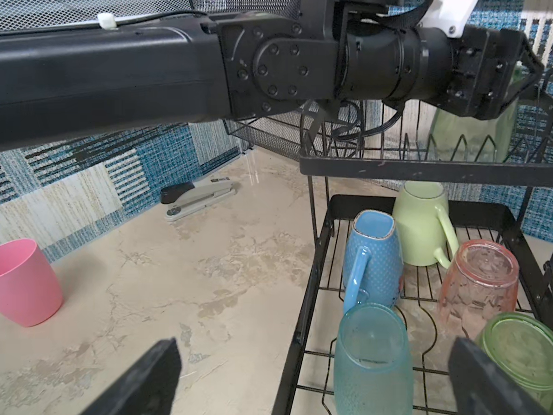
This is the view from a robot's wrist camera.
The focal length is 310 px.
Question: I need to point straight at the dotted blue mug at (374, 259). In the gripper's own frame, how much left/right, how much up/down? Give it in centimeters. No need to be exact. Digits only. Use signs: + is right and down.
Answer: [7, 16]

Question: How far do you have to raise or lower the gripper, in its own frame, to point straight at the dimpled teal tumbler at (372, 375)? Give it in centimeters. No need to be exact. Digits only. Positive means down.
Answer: 15

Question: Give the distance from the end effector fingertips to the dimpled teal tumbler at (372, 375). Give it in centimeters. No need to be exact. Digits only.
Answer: 19

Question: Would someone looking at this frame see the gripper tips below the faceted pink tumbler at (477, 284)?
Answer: yes

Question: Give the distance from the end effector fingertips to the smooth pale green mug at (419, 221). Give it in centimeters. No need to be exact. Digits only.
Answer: 38

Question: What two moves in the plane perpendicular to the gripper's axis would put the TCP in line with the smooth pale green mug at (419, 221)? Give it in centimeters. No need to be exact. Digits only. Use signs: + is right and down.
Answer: [15, 15]

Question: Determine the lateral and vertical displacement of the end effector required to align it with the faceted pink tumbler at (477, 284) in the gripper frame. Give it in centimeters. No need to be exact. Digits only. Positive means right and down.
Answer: [18, 15]

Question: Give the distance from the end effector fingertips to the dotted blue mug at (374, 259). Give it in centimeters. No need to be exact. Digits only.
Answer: 29

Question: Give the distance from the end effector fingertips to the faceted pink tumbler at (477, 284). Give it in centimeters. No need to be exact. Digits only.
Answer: 31

